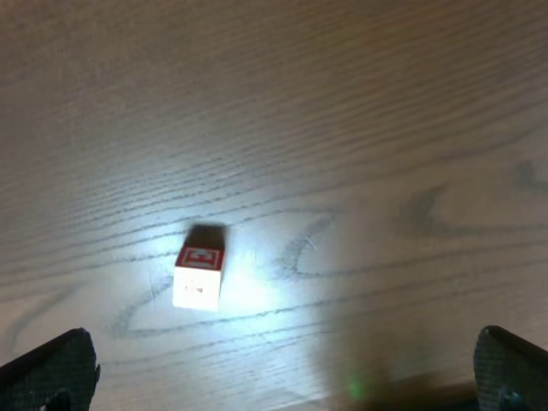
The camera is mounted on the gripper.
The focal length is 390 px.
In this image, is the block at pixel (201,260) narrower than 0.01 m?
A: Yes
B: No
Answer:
B
